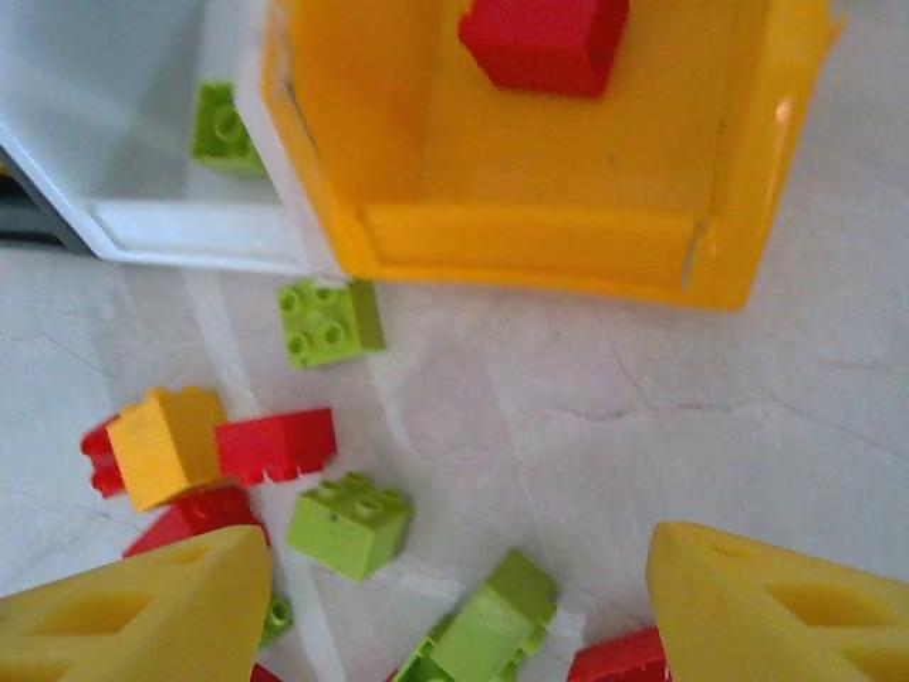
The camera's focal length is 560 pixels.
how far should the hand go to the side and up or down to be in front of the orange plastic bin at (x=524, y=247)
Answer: Right: 1.9 cm; up: 2.8 cm.
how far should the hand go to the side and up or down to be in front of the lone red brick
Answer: Right: 2.6 cm; up: 8.0 cm.
